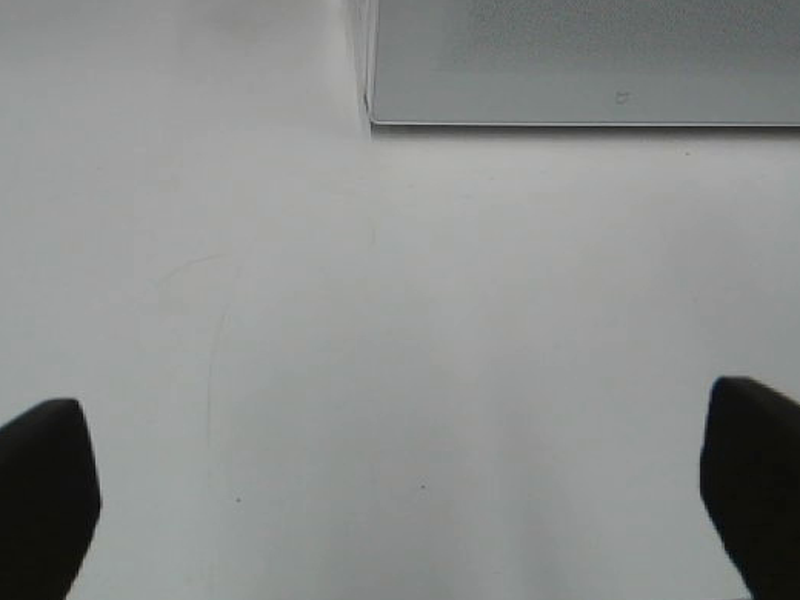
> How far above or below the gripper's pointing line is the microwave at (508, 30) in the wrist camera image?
The microwave is 44 millimeters up.
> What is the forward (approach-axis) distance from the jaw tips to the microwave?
Estimated 395 millimeters.
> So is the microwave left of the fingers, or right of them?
Right, as far as I can tell.
